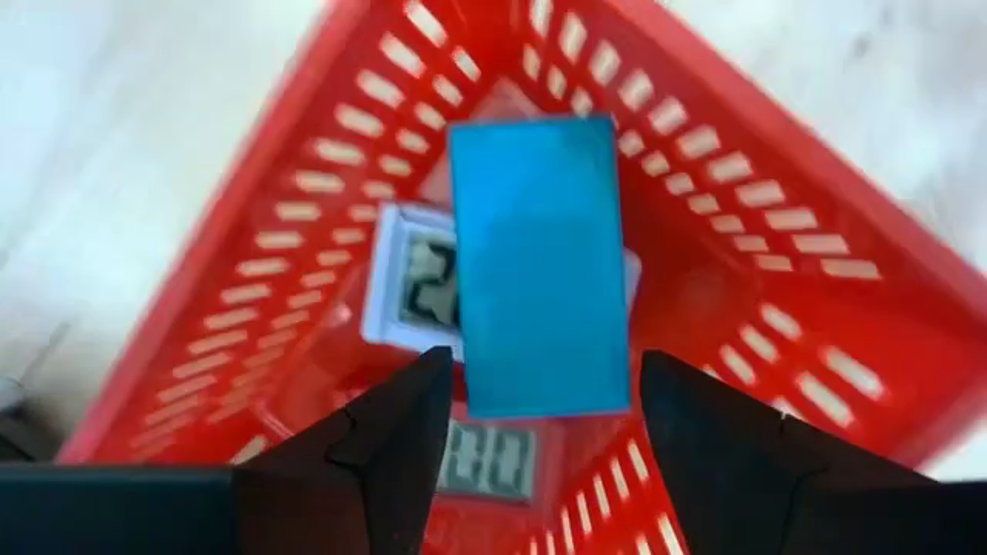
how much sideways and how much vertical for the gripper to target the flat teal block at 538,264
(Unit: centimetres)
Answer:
left: 0.2; up: 2.4
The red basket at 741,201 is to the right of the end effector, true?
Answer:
Yes
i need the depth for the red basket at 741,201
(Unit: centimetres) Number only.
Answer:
9.4
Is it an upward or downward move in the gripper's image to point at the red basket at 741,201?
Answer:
up
